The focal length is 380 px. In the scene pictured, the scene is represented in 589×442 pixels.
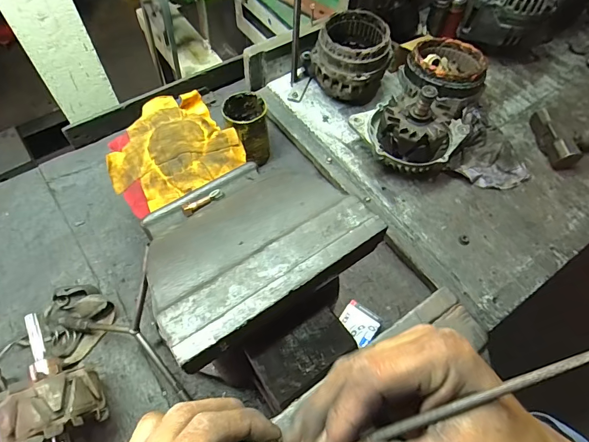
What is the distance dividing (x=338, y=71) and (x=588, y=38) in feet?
2.15

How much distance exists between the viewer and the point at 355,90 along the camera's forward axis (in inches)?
27.43

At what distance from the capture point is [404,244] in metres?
0.61

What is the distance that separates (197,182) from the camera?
468 millimetres

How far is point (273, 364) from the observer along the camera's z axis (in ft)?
1.25

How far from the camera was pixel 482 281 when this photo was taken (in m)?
0.58

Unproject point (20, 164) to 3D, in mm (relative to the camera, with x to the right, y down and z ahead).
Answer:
(-635, -130, 863)

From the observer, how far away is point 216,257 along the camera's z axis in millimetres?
320

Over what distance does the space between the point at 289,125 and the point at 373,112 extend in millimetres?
162

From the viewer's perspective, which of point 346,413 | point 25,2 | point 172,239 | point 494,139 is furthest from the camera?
point 494,139

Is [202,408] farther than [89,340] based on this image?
No

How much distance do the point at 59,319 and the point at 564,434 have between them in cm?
58.9

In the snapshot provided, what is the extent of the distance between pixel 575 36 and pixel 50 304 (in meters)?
1.18

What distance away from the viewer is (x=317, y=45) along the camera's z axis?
0.71 metres

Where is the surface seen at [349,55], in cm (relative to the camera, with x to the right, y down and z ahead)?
(9.2, -28.0, 64.5)

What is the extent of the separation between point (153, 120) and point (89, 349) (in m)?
0.33

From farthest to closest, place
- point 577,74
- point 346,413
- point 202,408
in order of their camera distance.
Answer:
point 577,74, point 202,408, point 346,413

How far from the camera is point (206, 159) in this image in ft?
1.58

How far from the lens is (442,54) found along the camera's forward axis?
723mm

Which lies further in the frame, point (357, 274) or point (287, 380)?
point (357, 274)

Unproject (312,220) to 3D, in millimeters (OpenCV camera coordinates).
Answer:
(15, -1, 331)

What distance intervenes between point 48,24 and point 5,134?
0.41m

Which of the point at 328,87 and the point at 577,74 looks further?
the point at 577,74
